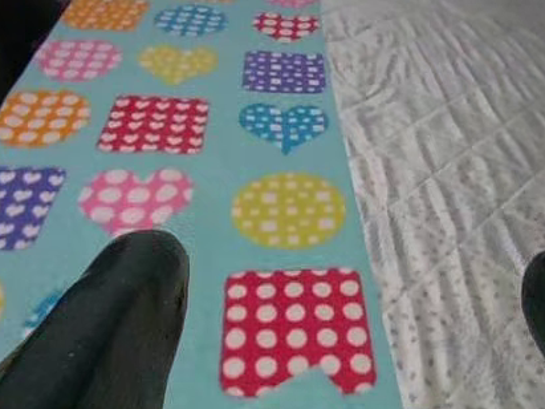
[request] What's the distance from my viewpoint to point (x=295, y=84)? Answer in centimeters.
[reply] 85.0 cm
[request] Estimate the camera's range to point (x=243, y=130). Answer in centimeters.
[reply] 74.2 cm
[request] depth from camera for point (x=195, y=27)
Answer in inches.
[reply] 38.6 in
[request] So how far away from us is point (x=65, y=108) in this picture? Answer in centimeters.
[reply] 76.8 cm
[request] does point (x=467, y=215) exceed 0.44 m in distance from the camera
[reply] yes
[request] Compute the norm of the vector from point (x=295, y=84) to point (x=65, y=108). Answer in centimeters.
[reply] 32.9 cm
